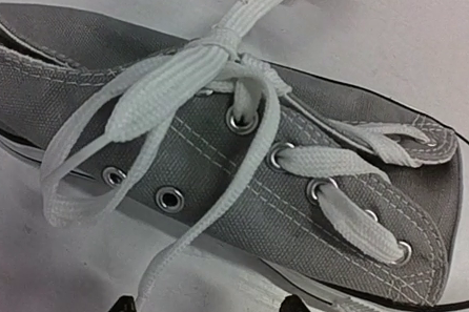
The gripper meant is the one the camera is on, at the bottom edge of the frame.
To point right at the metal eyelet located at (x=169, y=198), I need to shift thirteen millimetres to the left and twenty-five millimetres up.
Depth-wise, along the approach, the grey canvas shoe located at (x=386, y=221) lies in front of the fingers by thirteen millimetres.
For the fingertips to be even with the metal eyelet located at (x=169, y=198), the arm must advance twenty-one millimetres.
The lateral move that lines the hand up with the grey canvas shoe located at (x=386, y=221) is fifty-two millimetres to the right.
